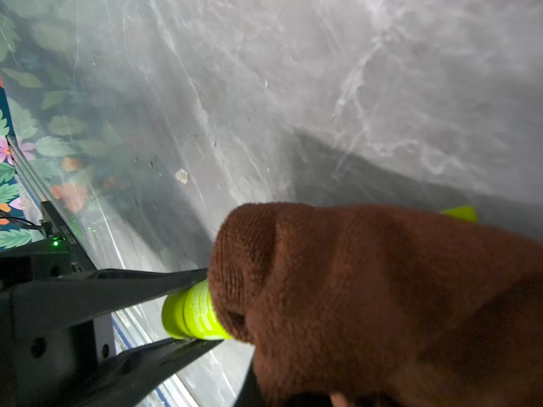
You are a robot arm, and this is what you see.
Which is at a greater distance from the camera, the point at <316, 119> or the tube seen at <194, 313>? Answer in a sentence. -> The tube seen at <194, 313> is further.
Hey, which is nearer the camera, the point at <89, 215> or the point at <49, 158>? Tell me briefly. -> the point at <89, 215>
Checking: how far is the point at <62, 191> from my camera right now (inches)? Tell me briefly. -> 12.1 in, roughly.
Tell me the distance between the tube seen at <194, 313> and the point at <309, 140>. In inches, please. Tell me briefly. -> About 3.8 in apart.
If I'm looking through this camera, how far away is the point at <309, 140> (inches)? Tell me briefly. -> 3.3 in or so.
